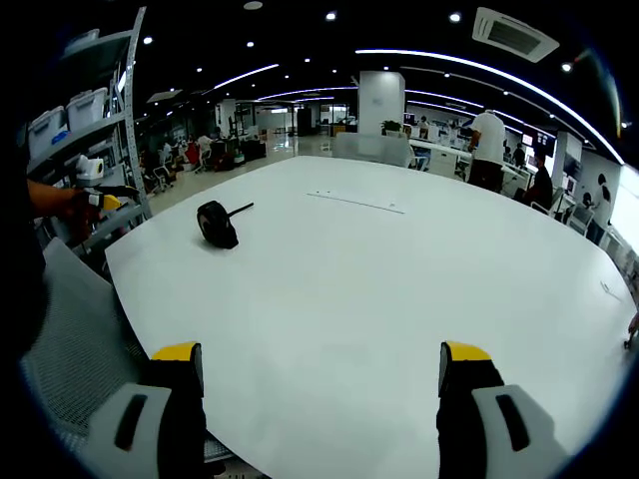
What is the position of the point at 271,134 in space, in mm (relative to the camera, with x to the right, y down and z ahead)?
(-1487, -3299, 5385)

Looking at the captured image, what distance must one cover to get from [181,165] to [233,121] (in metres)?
2.013

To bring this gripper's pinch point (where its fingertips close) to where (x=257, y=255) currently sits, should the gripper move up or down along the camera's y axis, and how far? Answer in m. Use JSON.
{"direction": "up", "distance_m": 0.046}

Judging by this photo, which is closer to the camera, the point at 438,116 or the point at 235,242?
the point at 235,242

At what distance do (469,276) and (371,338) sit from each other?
0.231 metres

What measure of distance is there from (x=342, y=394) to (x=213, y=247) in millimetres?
369

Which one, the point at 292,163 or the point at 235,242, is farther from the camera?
the point at 292,163

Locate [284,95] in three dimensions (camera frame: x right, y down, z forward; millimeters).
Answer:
(-1196, -4776, 5285)

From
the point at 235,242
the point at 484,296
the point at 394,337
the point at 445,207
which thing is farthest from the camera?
the point at 445,207

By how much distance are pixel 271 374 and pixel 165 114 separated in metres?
7.306

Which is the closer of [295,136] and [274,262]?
[274,262]

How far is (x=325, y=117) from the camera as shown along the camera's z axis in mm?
5478

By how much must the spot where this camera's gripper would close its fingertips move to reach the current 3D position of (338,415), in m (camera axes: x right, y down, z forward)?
(0.012, 0.104, 0.034)

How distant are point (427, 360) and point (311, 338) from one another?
0.146 metres

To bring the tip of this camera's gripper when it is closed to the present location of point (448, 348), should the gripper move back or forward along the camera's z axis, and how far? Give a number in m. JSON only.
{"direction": "back", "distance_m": 0.037}

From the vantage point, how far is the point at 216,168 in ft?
13.706

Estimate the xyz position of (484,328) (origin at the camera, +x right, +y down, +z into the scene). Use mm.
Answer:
(237, 119, 223)

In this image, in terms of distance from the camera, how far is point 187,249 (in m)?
0.398

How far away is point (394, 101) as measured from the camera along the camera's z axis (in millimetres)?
4308

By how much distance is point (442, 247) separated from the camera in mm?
394

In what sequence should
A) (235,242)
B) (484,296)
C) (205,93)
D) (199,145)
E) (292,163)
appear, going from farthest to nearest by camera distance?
(205,93)
(199,145)
(292,163)
(235,242)
(484,296)

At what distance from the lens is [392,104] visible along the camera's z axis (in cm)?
437.2

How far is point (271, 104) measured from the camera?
204.81 inches

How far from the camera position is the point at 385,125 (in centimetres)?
311.7

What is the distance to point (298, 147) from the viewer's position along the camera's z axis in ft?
16.791

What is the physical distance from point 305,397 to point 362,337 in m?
0.102

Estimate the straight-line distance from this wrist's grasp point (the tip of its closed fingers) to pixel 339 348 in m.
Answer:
0.118
